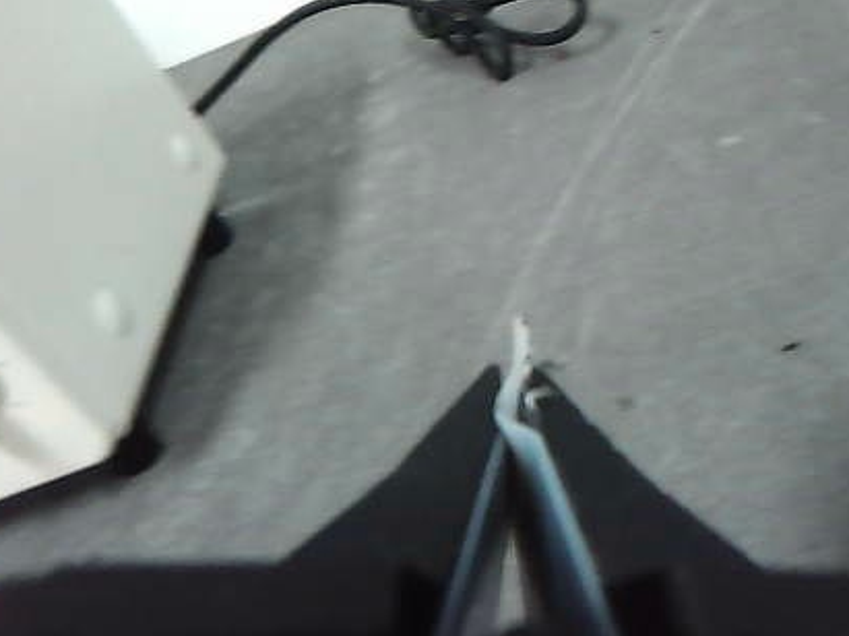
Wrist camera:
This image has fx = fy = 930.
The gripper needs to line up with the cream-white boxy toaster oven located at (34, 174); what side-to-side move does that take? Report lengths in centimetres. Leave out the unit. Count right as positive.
-16.7
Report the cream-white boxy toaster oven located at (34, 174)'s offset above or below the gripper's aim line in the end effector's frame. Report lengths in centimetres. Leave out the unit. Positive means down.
3.5
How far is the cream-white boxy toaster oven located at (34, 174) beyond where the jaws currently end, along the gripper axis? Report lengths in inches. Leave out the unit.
7.6
